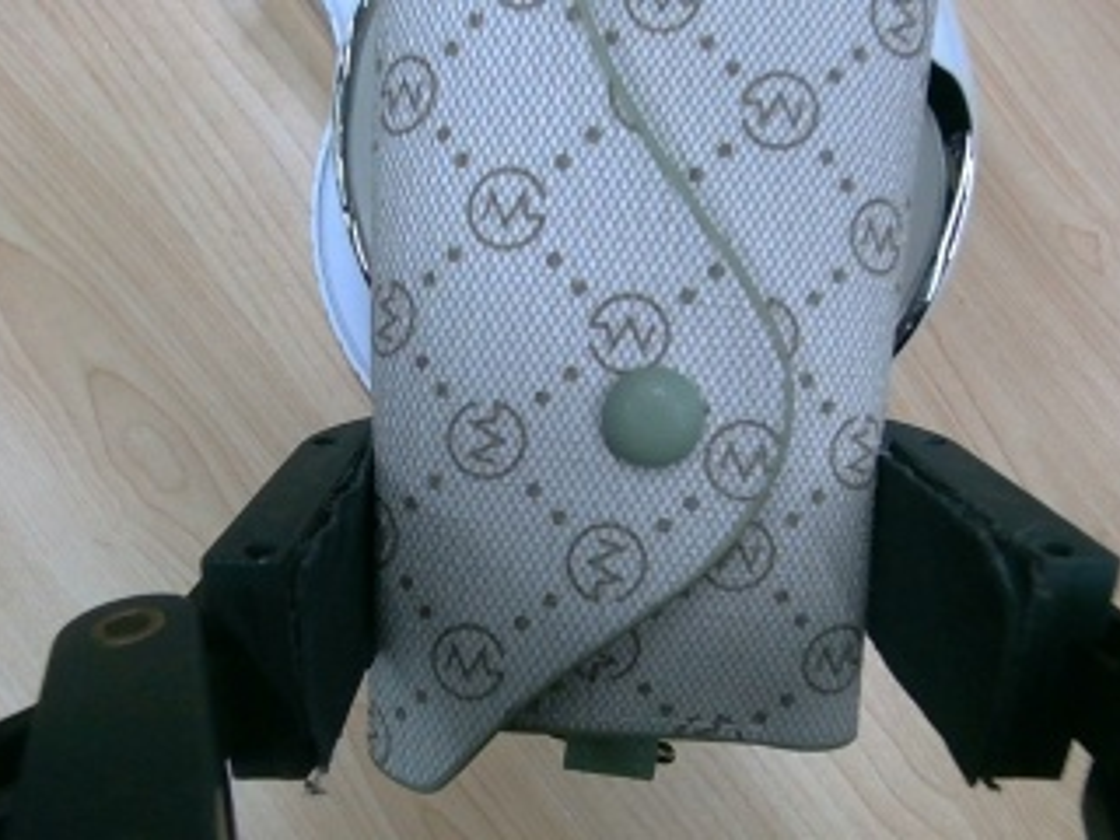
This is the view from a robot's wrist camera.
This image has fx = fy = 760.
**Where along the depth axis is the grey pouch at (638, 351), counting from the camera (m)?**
0.078m.

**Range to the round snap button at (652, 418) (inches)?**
3.0in.

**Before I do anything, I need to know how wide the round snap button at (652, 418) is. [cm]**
1.1cm.

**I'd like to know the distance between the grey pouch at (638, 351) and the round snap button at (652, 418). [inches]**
0.3in.

